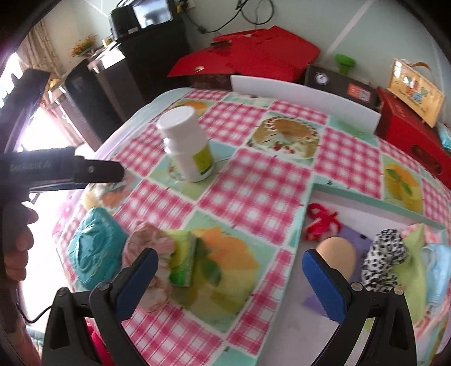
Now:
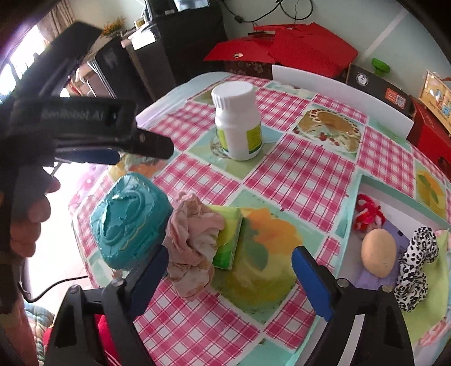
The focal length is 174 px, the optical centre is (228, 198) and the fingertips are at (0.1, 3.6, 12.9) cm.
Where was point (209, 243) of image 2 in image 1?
[160, 266]
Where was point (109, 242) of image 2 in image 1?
[83, 270]
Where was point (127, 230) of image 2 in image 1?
[94, 259]
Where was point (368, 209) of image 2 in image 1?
[321, 218]
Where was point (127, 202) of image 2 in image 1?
[92, 236]
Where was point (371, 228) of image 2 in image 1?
[326, 237]
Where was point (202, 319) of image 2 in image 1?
[172, 331]
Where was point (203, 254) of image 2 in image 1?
[157, 275]
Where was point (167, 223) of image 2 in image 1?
[122, 252]
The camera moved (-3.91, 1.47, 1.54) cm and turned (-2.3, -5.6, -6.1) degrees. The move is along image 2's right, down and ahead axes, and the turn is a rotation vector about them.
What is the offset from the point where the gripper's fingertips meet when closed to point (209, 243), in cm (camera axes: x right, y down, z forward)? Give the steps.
Same point in image 1: (160, 266)
Lens distortion: too large to triangulate
Depth by eye: about 13.9 cm
Right of the camera = (x - centre x) * depth / focal length = (209 - 228) * 13.9 / 174 = -1.5 cm
Down from the camera = (y - centre y) * depth / focal length = (243 - 198) * 13.9 / 174 = 3.6 cm
From the fingertips = (right, down, depth) - fingertips = (-1.5, 3.6, 13.9) - (0.1, 3.6, 12.9) = (-1.6, 0.0, 1.0) cm
Between the fingers? maybe
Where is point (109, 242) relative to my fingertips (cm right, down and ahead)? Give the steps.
Same point in image 1: (83, 270)
Lens distortion: too large to triangulate
Depth by eye: about 11.3 cm
Right of the camera: about -9.7 cm
Down from the camera: about 3.6 cm
From the fingertips = (right, down, depth) - fingertips = (-9.7, 3.6, 11.3) - (0.1, 3.6, 12.9) = (-9.8, 0.0, -1.6) cm
Between the fingers? no
